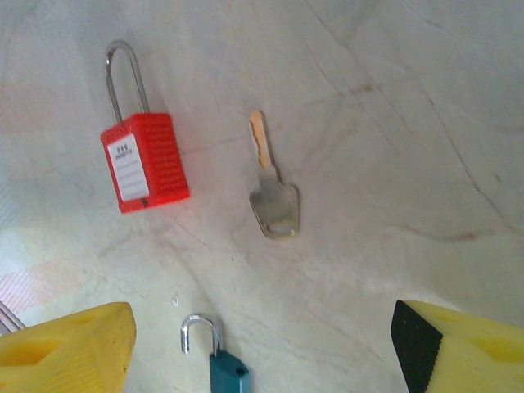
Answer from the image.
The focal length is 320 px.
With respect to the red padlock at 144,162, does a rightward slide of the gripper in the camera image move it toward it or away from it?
away from it
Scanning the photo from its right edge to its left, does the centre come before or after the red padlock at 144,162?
before
